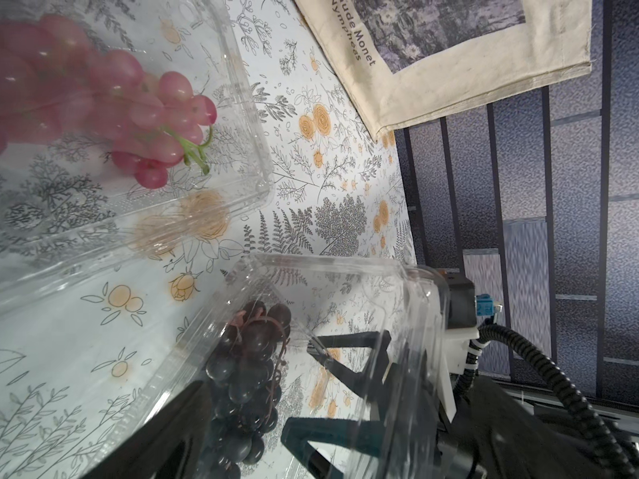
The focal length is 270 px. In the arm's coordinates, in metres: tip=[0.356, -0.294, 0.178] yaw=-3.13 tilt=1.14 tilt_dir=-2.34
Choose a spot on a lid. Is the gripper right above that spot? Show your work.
Lid: at (52, 215)
Going straight down, the gripper lands at: (337, 390)
Gap right in the image: about -0.056 m
Gap up in the image: about 0.072 m
Image right, in the arm's axes = (cos(yaw), sin(yaw)) = (cos(-3.13), sin(-3.13)) = (-1.000, -0.012)
Image up, in the arm's axes = (-sin(yaw), cos(yaw)) = (0.012, -1.000)
Move = gap right * image right + gap up * image up = -0.056 * (-1.000, -0.012) + 0.072 * (0.012, -1.000) = (0.057, -0.071) m
Goal = tip + move = (0.356, -0.294) + (0.057, -0.071) = (0.413, -0.365) m
Length of the move = sqrt(0.057^2 + (-0.071)^2) = 0.091 m
Lined up (within 0.02 m)? 0.091 >= 0.02, so no
